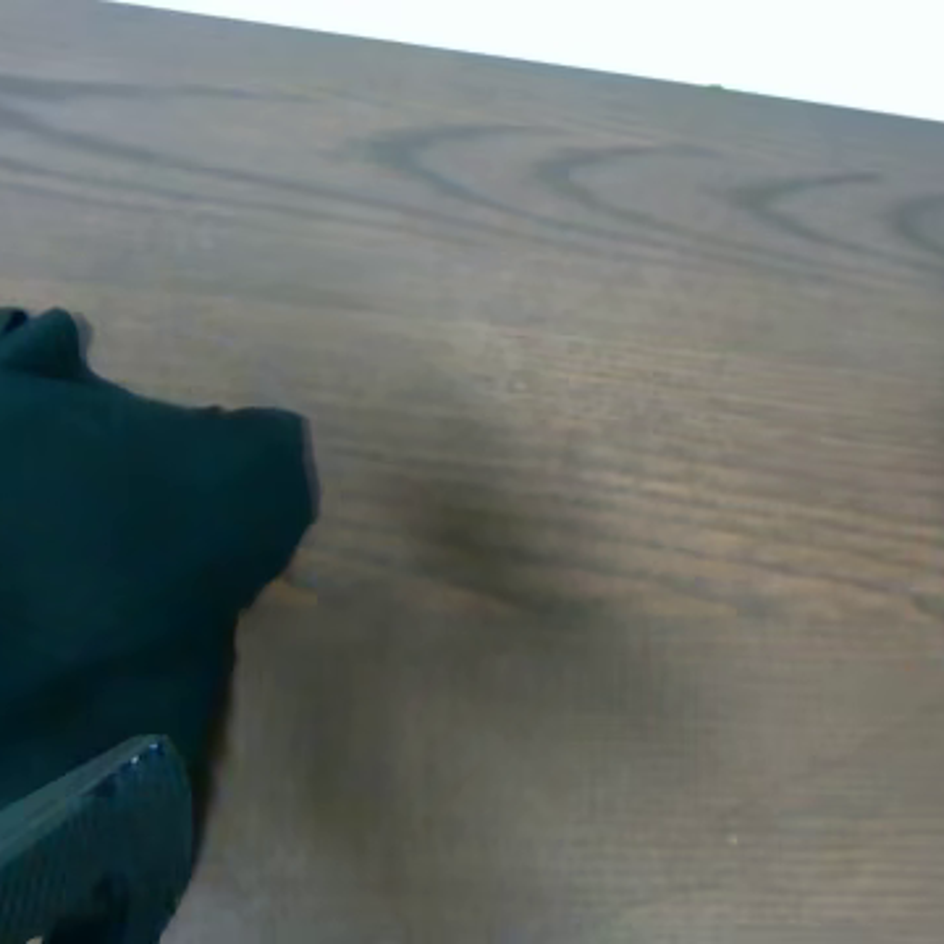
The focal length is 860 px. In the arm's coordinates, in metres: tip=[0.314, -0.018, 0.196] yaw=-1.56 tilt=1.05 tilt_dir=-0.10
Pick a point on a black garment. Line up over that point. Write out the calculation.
Black garment: pixel (11, 528)
Where the gripper would land: (440, 935)
Gap right in the image ~ -0.139 m
Gap up in the image ~ 0.099 m
Image right, in the arm's axes = (cos(yaw), sin(yaw)) = (cos(-1.56), sin(-1.56)) = (0.011, -1.000)
Image up, in the arm's axes = (-sin(yaw), cos(yaw)) = (1.000, 0.011)
Move = gap right * image right + gap up * image up = -0.139 * (0.011, -1.000) + 0.099 * (1.000, 0.011) = (0.097, 0.140) m
Goal = tip + move = (0.314, -0.018) + (0.097, 0.140) = (0.411, 0.122) m
Length of the move = sqrt(0.097**2 + 0.140**2) = 0.170 m
Lined up before moving (within 0.02 m)? 0.170 >= 0.02, so no
